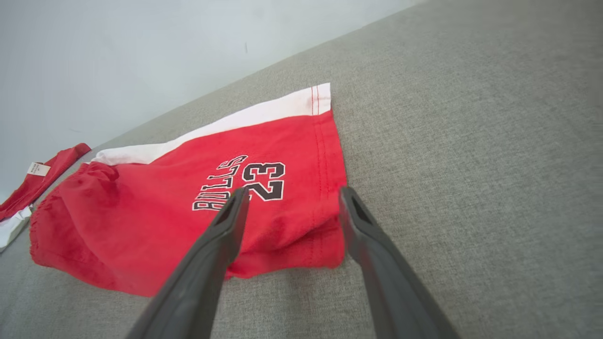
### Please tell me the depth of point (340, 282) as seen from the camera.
Around 12.8 cm.

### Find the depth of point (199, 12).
Estimated at 44.8 cm.

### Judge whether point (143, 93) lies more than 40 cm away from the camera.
yep

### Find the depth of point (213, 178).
17.8 cm or so.

